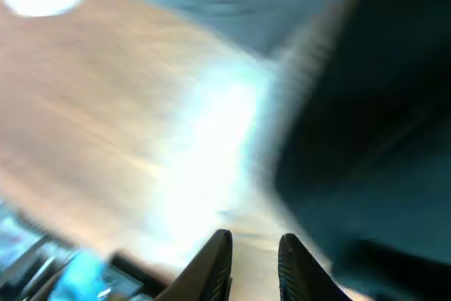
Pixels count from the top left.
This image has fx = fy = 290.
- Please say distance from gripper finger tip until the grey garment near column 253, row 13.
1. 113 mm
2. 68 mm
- 1.
